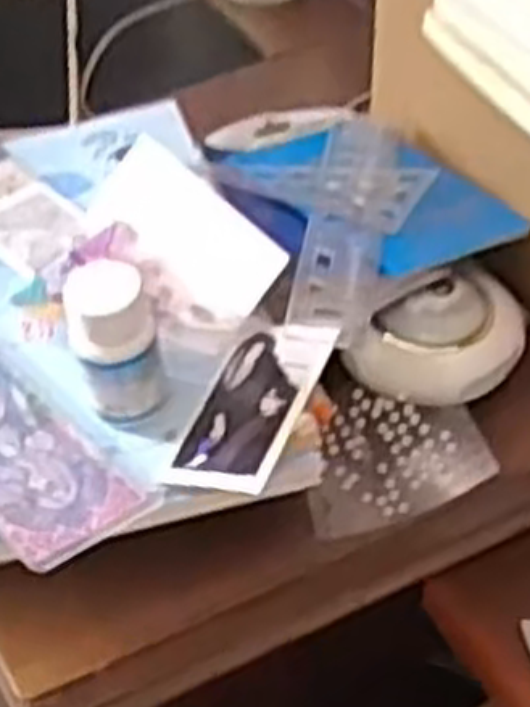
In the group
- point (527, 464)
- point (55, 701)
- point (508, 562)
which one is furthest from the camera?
point (508, 562)

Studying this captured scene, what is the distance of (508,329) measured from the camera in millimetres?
588

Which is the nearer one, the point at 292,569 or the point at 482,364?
the point at 292,569

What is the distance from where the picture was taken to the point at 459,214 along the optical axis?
608 mm

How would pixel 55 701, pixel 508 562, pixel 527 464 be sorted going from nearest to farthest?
pixel 55 701, pixel 527 464, pixel 508 562

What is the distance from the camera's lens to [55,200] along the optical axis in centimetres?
62.9

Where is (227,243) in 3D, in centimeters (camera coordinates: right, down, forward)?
(-1.6, -4.8, 56.1)

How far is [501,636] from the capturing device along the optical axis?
69.5 centimetres

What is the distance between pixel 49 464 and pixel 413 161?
0.842 ft

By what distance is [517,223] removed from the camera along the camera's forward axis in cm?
60.8

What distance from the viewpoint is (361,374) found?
57.8cm

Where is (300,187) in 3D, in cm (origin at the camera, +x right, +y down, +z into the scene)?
(1.7, -7.9, 61.6)

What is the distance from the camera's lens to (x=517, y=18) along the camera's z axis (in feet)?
1.684

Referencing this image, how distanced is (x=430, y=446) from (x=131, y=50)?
38.1 centimetres

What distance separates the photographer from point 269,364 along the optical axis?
534 millimetres

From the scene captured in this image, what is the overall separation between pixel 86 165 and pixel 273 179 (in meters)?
0.101

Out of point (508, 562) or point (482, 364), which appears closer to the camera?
point (482, 364)

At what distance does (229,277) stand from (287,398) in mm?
68

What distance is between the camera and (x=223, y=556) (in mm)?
521

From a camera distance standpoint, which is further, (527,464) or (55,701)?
(527,464)

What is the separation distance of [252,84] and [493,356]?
290 millimetres

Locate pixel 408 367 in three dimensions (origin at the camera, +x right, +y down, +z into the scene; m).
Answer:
(0.065, 0.007, 0.573)

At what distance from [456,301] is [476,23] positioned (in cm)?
12.2
